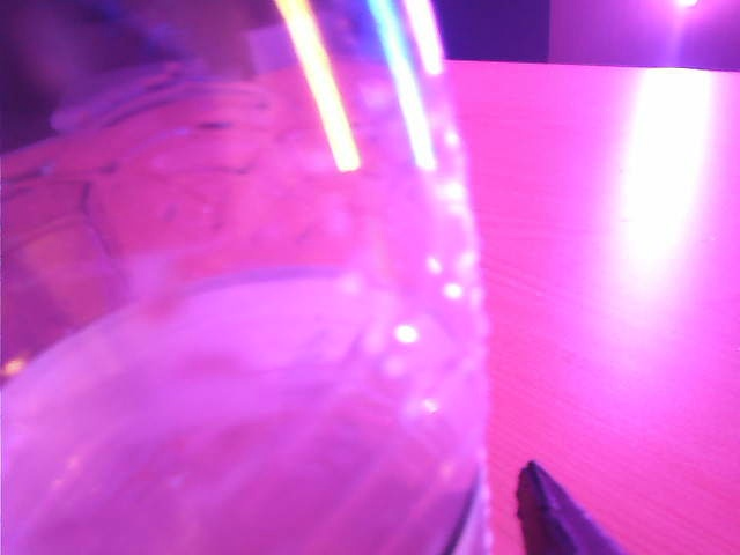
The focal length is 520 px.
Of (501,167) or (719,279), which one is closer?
(719,279)

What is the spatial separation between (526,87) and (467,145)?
189 millimetres

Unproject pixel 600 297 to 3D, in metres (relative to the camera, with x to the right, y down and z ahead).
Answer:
(0.117, 0.011, 0.276)

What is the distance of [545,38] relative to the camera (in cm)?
140.7

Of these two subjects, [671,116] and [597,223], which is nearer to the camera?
[597,223]

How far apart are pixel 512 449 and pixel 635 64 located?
128.2 centimetres

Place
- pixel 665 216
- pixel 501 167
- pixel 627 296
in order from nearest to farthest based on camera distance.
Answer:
pixel 627 296, pixel 665 216, pixel 501 167

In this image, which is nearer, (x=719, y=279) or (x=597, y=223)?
(x=719, y=279)

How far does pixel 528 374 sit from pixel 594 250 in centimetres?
11.4

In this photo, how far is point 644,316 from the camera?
10.20 inches

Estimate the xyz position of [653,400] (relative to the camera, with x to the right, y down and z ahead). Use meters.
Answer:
(0.114, 0.051, 0.217)

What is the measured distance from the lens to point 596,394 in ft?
0.731

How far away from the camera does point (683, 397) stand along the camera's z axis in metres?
0.215

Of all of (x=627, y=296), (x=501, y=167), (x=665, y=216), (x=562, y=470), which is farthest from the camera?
(x=501, y=167)

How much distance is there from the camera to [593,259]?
0.306m

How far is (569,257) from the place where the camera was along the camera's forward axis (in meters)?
0.311

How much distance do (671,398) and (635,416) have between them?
0.063ft

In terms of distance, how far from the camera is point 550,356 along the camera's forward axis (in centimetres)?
24.5

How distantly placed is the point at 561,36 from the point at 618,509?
140.7 cm

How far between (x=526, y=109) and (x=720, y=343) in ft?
1.217

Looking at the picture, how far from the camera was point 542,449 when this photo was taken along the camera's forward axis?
20.5 centimetres

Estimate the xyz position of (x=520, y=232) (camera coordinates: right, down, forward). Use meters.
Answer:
(0.093, -0.028, 0.341)

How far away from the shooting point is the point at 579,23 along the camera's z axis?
50.96 inches
